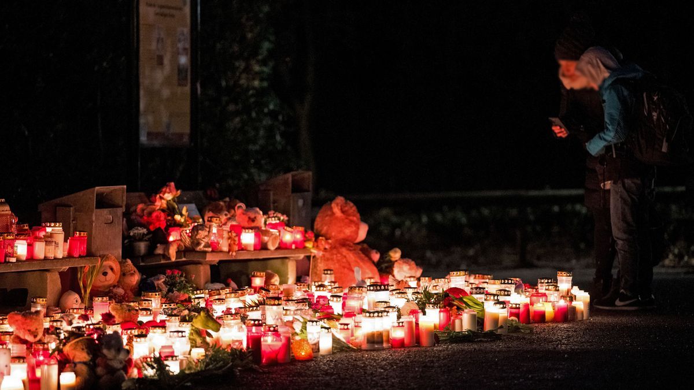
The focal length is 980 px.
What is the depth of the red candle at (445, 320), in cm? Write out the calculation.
Endpoints: (444, 307), (443, 330)
True span ≈ 17.3 cm
Apparent span = √((444 − 443)² + (330 − 307)²) = 23 px
Depth = focal length × true span ÷ apparent span = 980 × 17.3 ÷ 23 = 737.1 cm
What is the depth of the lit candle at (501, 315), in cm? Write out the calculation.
Endpoints: (500, 301), (504, 334)
True span ≈ 25.3 cm
Apparent span = √((504 − 500)² + (334 − 301)²) = 33 px
Depth = focal length × true span ÷ apparent span = 980 × 25.3 ÷ 33 = 751.3 cm
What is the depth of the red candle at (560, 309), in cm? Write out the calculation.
Endpoints: (561, 299), (560, 322)
True span ≈ 19.4 cm
Apparent span = √((561 − 560)² + (322 − 299)²) = 23 px
Depth = focal length × true span ÷ apparent span = 980 × 19.4 ÷ 23 = 826.6 cm
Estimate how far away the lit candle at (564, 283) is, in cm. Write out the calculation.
Endpoints: (564, 270), (564, 296)
True span ≈ 22.0 cm
Apparent span = 296 − 270 = 26 px
Depth = focal length × true span ÷ apparent span = 980 × 22.0 ÷ 26 = 829.2 cm
